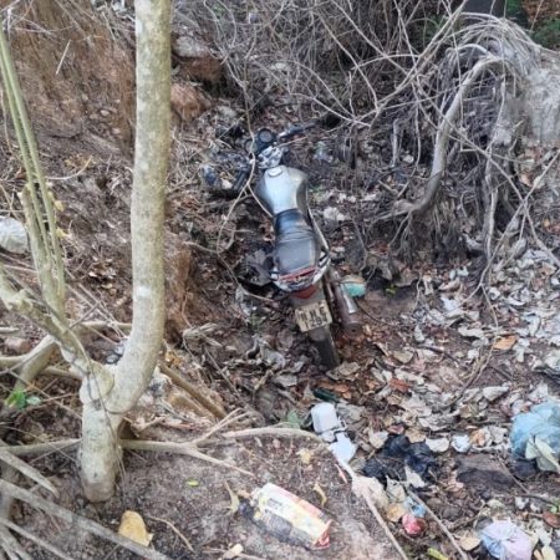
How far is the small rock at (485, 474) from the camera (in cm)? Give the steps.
Edges: (457, 476), (513, 478)
Real size ≈ 28.0 cm
Size in the image = sqrt((513 - 457)^2 + (478 - 476)^2) = 56 px
Focal length ≈ 610 px
Depth = focal length * real size / size in the image = 610 * 28.0 / 56 = 305.0 cm
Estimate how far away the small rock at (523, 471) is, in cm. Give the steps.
Edges: (510, 470), (537, 470)
Real size ≈ 13.5 cm
Size in the image = 537 - 510 = 27 px
Depth = focal length * real size / size in the image = 610 * 13.5 / 27 = 305.0 cm
